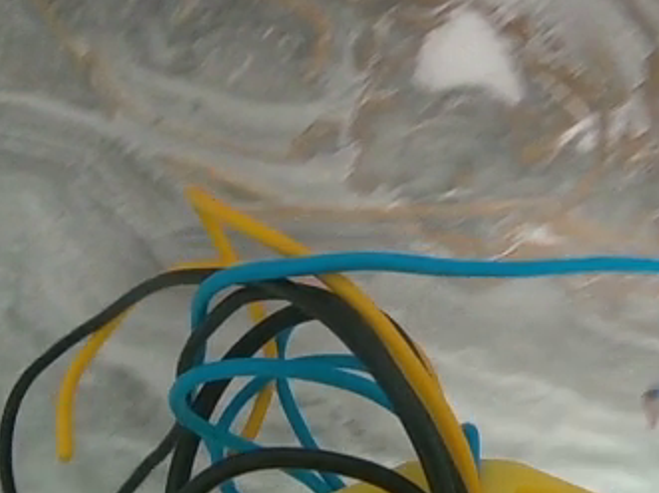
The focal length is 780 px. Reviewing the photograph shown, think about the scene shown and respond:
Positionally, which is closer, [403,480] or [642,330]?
[403,480]

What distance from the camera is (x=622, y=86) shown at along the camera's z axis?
152mm

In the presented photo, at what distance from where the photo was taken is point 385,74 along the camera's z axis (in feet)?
0.48

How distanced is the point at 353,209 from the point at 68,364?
0.06m

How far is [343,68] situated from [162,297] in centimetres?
5.2

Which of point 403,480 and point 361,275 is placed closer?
point 403,480

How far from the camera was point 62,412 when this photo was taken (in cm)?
13.8

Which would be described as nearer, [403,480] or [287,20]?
[403,480]

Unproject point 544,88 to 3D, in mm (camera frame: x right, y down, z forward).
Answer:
(43, -32, 150)

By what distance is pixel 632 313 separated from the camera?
150 mm

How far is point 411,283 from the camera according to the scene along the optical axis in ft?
0.48

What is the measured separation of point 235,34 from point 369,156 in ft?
0.11

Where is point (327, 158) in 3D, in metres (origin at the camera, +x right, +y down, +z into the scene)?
(0.000, -0.016, 0.145)

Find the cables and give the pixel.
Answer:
[498,263]

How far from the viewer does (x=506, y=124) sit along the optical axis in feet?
0.49

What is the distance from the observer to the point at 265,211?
143mm

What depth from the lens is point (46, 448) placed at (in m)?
0.14
